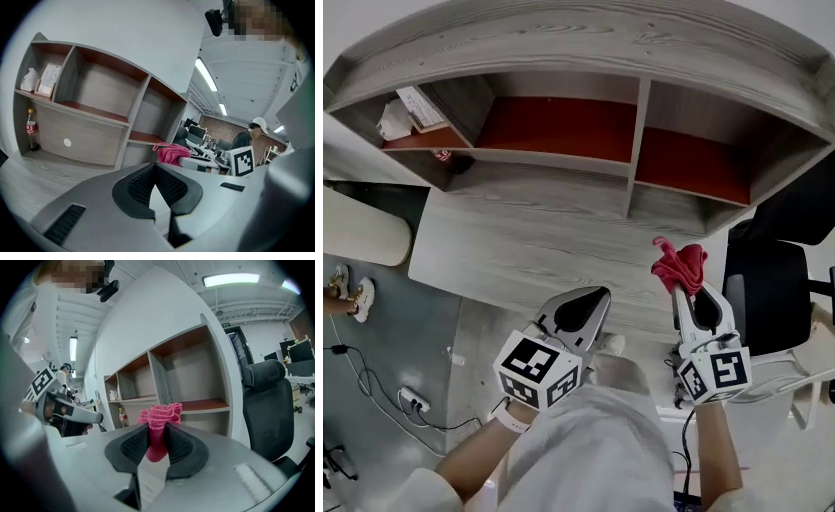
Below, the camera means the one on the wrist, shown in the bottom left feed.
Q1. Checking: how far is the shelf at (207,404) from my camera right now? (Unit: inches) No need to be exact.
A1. 10 inches

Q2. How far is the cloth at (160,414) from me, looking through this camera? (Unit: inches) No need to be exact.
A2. 4 inches

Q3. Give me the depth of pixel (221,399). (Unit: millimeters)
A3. 251 millimeters

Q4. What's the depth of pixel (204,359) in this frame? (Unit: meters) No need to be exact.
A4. 0.30 meters

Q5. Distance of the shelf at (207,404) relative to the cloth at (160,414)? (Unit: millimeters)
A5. 239 millimeters

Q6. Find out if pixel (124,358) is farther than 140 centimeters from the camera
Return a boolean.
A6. false

